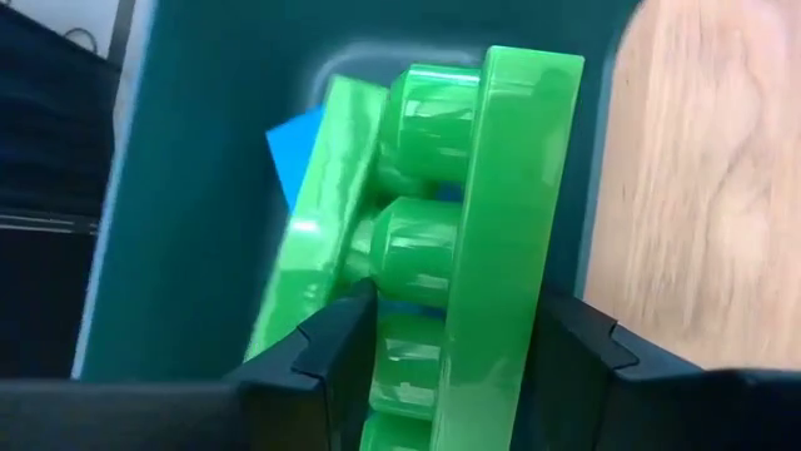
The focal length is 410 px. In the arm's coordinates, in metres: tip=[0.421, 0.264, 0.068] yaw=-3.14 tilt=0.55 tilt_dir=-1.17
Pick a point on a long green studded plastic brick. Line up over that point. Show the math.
Long green studded plastic brick: pixel (493, 238)
Spot straight below the gripper: (441, 300)
Error right in the image ≈ 0.015 m
Error up in the image ≈ 0.013 m
Image right, in the arm's axes = (cos(yaw), sin(yaw)) = (cos(-3.14), sin(-3.14)) = (-1.000, -0.002)
Image up, in the arm's axes = (-sin(yaw), cos(yaw)) = (0.002, -1.000)
Move = error right · image right + error up · image up = 0.015 · (-1.000, -0.002) + 0.013 · (0.002, -1.000) = (-0.015, -0.013) m
Goal = tip + move = (0.421, 0.264) + (-0.015, -0.013) = (0.406, 0.251) m
Length of the move = √((-0.015)² + (-0.013)²) = 0.01985 m
Lined up before moving (within 0.02 m)? 0.01985 < 0.02, so yes
